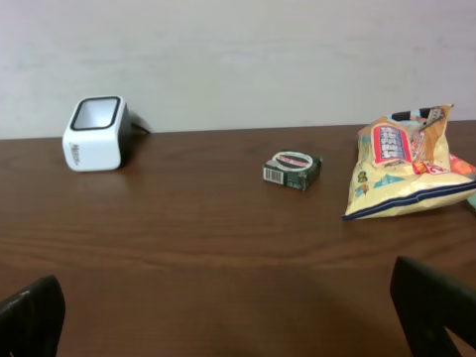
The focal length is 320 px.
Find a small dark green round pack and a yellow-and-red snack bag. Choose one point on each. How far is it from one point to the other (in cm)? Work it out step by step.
Small dark green round pack: at (293, 170), depth ≈ 43.2 cm
Yellow-and-red snack bag: at (404, 163), depth ≈ 37.3 cm
Gap in the image plane ≈ 11.7 cm
Depth gap = 43.2 − 37.3 = 5.9 cm
Total distance = √(gap in the image plane² + depth gap²) = √(11.7² + 5.9²) = 13.1 cm
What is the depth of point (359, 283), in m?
0.296
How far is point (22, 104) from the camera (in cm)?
63.0
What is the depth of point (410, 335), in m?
0.085
